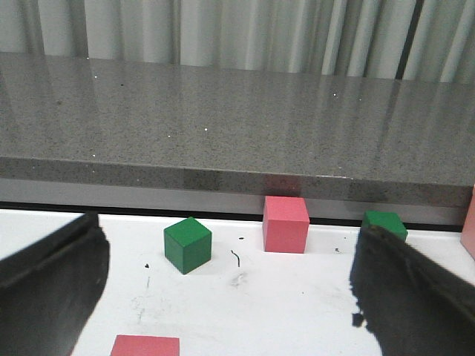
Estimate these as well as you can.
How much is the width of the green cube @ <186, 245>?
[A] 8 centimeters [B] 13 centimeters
[A] 8 centimeters
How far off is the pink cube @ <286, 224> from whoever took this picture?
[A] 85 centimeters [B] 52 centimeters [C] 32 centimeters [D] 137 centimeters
[B] 52 centimeters
